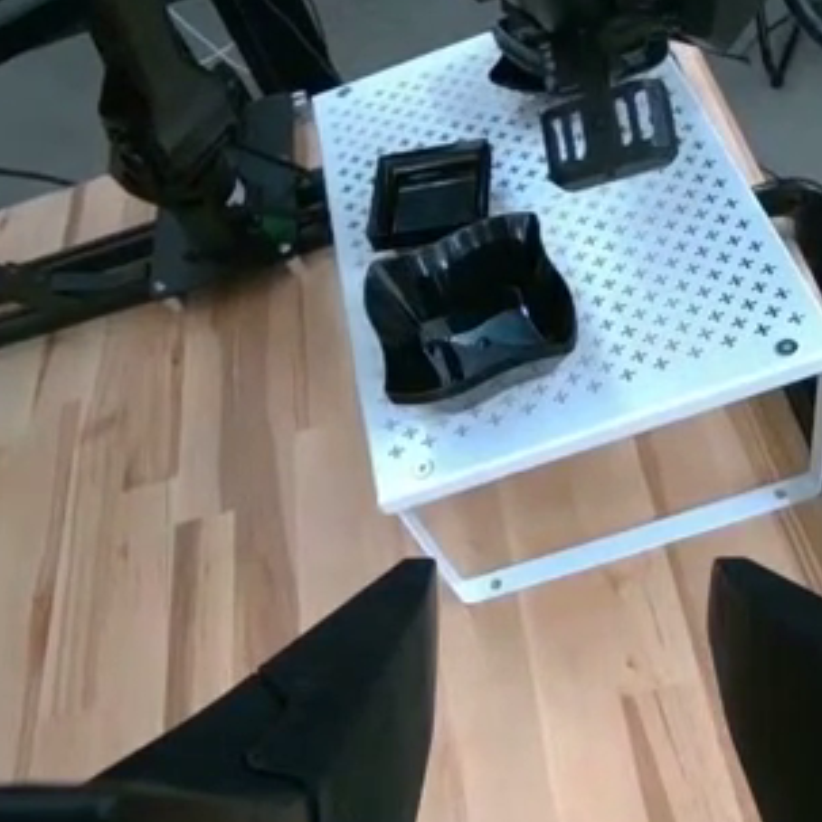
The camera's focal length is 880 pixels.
A gripper closing on the black dish @ column 470, row 307 needs an opening of about 9 cm.
In this image, the depth of the black dish @ column 470, row 307 is roughly 43 cm.
